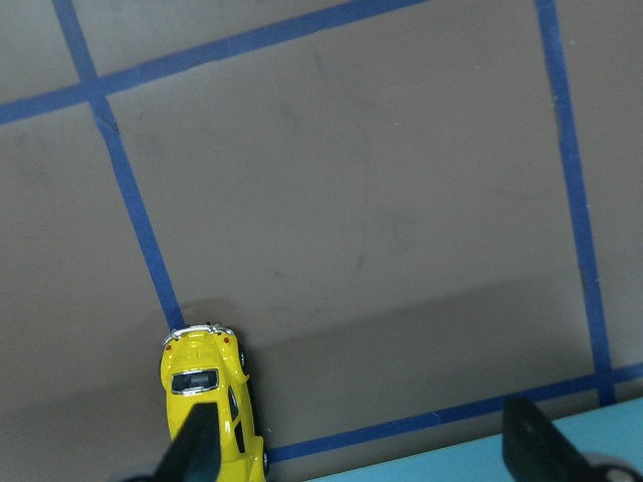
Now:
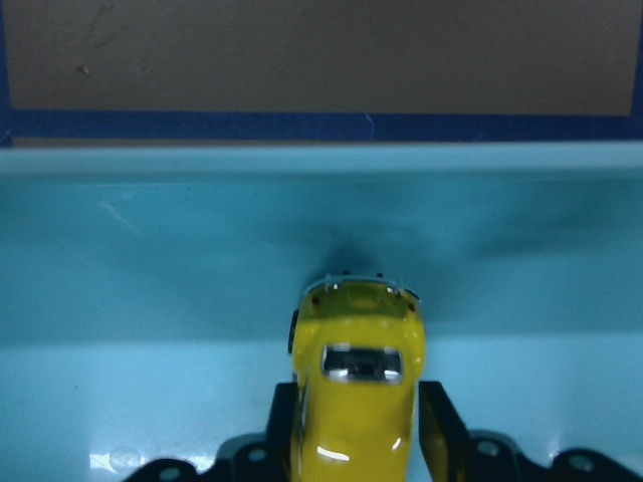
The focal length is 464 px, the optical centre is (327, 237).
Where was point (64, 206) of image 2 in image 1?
out of view
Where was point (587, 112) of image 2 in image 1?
[565, 377]
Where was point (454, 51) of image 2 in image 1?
[475, 366]
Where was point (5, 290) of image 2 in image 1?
out of view
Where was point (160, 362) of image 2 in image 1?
out of view
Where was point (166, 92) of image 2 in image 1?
[315, 429]
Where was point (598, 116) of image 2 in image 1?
[573, 377]
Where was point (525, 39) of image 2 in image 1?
[516, 349]
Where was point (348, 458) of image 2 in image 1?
out of view
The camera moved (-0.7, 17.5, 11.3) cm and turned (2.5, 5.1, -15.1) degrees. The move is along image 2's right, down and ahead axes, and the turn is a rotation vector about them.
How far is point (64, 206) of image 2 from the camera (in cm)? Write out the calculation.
Match in image 1: out of view, so can't triangulate
Depth ≈ 16.9 cm
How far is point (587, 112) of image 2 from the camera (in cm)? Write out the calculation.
Match in image 1: (565, 377)
Lens distortion: small
Without the rotation = (565, 377) rotated by (-2.5, -5.1, 15.1) degrees = (473, 445)
Shift in y = 445 − 112 = 333 px
Pixels from centre = 445 − 237 = 208 px
Depth = (focal length × move down − pixels from centre × move ahead) / shift = (464 × 17.5 − 208 × 11.3) / 333 = (8120 − 2350.4) / 333 = 5769.6 / 333 = 17.3 cm
